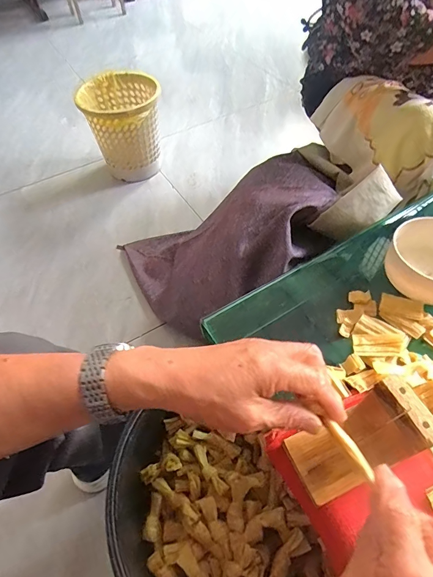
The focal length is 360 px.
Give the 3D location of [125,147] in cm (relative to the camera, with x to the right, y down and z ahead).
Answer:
(-30.0, -46.4, 118.1)

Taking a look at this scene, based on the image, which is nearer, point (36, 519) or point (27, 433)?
point (27, 433)

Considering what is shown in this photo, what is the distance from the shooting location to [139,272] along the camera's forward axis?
1.019m

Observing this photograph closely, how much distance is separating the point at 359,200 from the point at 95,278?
736 mm

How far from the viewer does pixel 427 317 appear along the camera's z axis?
1.412ft

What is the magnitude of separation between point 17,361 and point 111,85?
1166 millimetres

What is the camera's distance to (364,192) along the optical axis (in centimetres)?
58.9

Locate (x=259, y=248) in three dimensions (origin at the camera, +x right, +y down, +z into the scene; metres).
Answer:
(0.077, -0.072, 0.651)

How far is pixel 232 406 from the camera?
0.256 metres

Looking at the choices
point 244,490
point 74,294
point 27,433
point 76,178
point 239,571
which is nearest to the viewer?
point 27,433

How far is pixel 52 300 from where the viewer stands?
1000 millimetres

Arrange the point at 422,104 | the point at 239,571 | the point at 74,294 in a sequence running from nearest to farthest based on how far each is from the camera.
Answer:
the point at 239,571 < the point at 422,104 < the point at 74,294

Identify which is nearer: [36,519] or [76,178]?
[36,519]

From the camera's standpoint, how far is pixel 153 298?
986 mm

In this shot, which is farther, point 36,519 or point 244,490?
point 36,519

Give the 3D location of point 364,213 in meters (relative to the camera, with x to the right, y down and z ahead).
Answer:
(0.242, -0.123, 0.592)

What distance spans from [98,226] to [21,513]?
0.772 m

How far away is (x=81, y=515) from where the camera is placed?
2.309ft

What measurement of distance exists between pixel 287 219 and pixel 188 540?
1.562 ft

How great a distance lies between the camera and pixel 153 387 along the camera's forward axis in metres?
0.258

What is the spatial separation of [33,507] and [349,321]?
0.706 meters

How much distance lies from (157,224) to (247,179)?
1.374 feet

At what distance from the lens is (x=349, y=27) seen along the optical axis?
2.308ft
